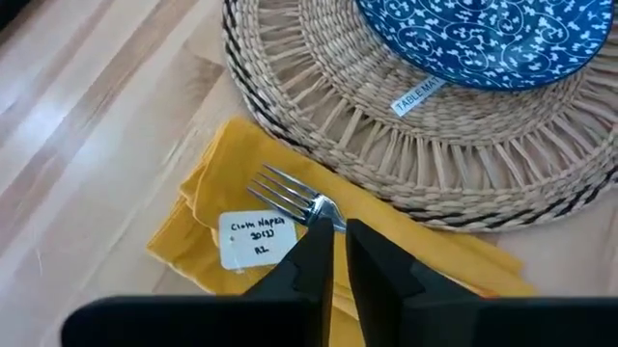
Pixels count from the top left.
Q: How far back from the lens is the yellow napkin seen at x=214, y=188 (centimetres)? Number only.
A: 19.4
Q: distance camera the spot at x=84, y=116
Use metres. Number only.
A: 0.245
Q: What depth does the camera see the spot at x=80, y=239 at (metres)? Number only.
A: 0.219
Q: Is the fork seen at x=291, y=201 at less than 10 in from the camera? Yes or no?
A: yes
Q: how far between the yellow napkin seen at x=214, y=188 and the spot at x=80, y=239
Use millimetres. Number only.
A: 113
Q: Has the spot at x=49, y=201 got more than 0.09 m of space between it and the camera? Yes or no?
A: yes
